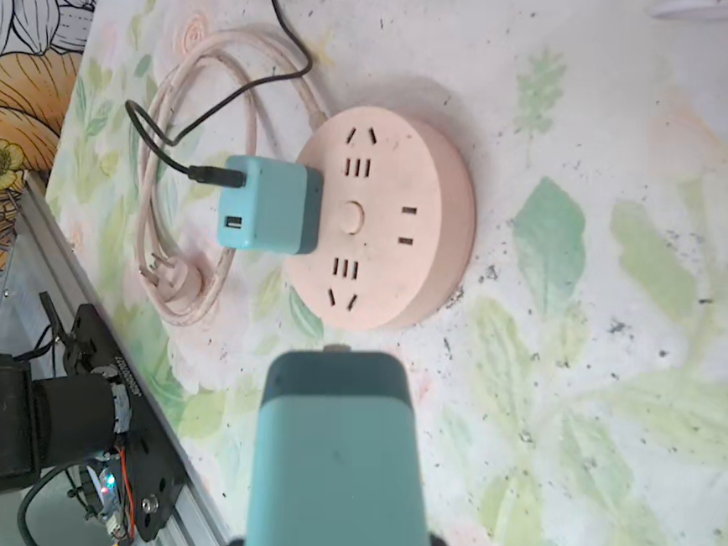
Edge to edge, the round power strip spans 0.075 m.
